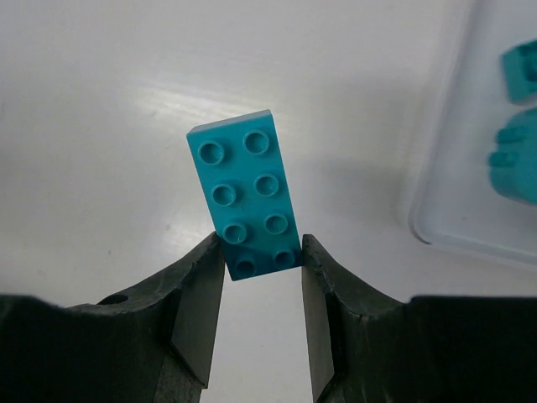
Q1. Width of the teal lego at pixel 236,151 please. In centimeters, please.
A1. 3.3 cm

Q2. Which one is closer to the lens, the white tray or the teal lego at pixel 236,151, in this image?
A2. the teal lego

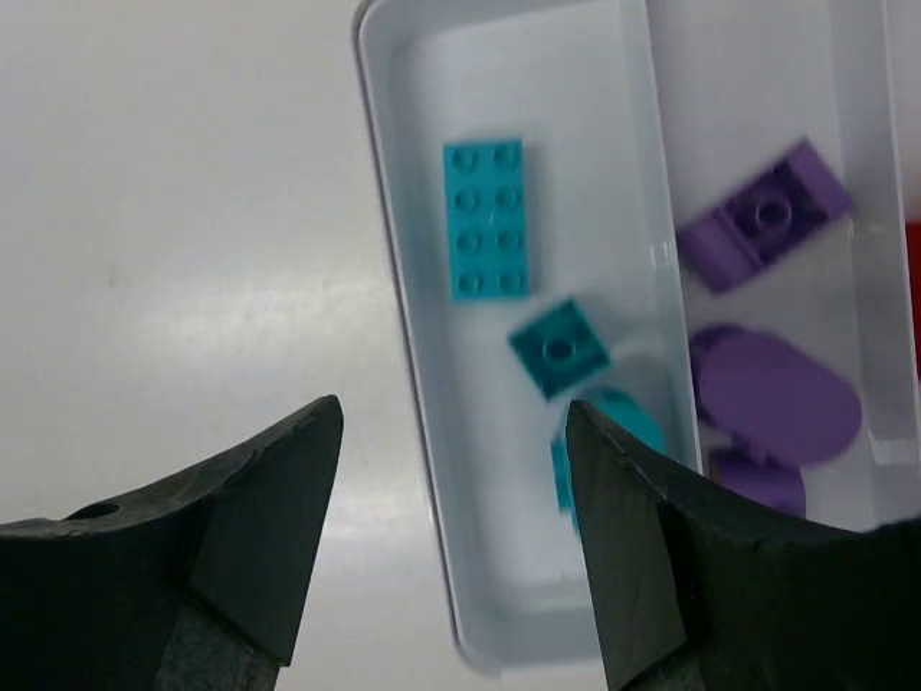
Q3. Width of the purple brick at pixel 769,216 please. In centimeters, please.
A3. 3.1 cm

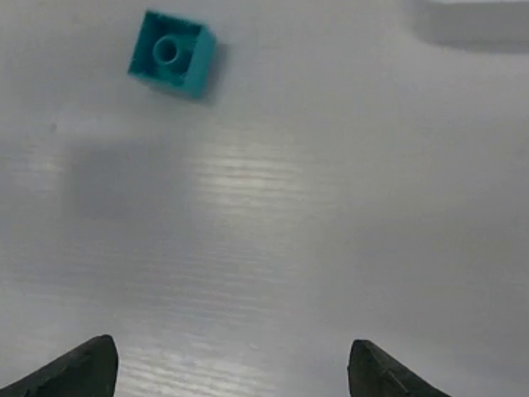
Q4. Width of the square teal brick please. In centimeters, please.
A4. 3.7 cm

